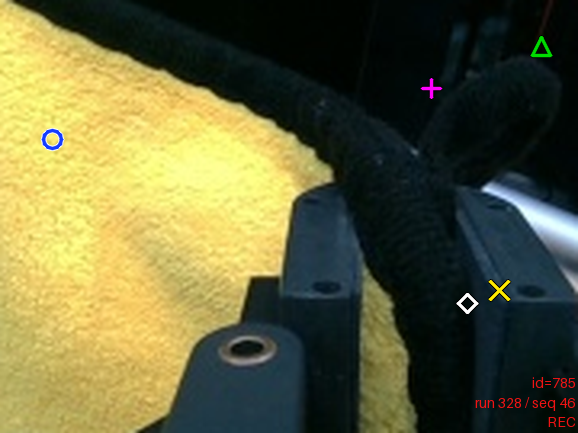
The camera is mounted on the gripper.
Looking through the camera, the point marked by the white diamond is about eighty-two millimetres away.
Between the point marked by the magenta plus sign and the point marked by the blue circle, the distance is one thousand five hundred five millimetres.
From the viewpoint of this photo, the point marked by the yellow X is seventy-four millimetres away.
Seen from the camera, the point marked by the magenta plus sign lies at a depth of one thousand five hundred seventy-six millimetres.
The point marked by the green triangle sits one thousand eight hundred ninety-four millimetres from the camera.
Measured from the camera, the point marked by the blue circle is one hundred forty-five millimetres away.
